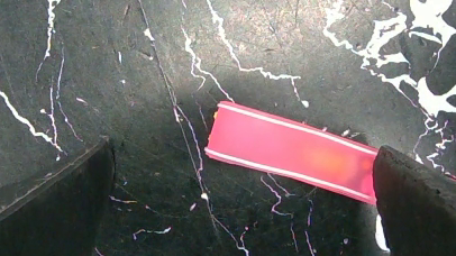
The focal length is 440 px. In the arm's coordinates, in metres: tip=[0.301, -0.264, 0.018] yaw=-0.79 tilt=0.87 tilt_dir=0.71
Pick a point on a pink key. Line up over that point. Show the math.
Pink key: at (288, 151)
Spot straight below the gripper: (240, 155)
Error right in the picture ≈ 0.016 m
Error up in the picture ≈ 0.003 m
Picture right, in the arm's axes = (cos(yaw), sin(yaw)) = (cos(-0.79), sin(-0.79)) = (0.704, -0.710)
Picture up, in the arm's axes = (-sin(yaw), cos(yaw)) = (0.710, 0.704)
Move = error right × picture right + error up × picture up = 0.016 × (0.704, -0.710) + 0.003 × (0.710, 0.704) = (0.013, -0.009) m
Target = tip + move = (0.301, -0.264) + (0.013, -0.009) = (0.314, -0.273) m
Length of the move = √(0.013² + (-0.009)²) = 0.016 m
Lined up before the move (within 0.02 m)? 0.016 < 0.02, so yes
